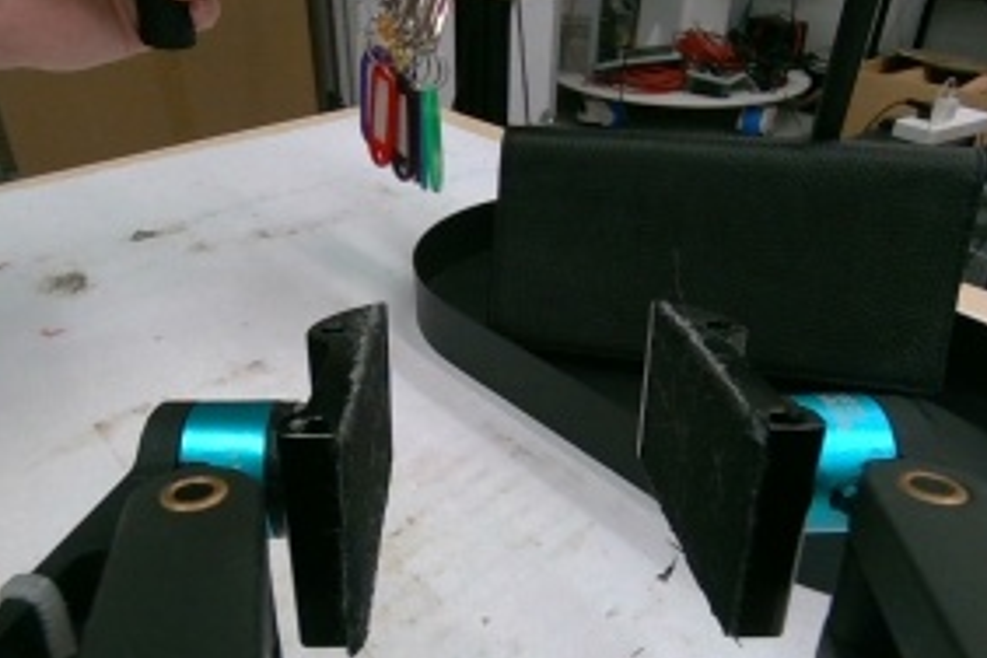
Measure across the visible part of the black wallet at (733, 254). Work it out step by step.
Actual size ~ 18.2 cm
Endpoints: (495, 235), (959, 272)
Size in the image = sqrt((959 - 495)**2 + (272 - 235)**2) = 465 px
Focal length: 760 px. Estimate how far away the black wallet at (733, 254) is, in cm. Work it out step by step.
Depth = focal length * actual size / size in the image = 760 * 18.2 / 465 = 29.7 cm
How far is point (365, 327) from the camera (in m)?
0.109
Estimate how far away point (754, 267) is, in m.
0.306
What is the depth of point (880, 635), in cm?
7.4
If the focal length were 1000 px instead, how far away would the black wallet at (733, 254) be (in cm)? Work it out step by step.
Depth = focal length * actual size / size in the image = 1000 * 18.2 / 465 = 39.1 cm
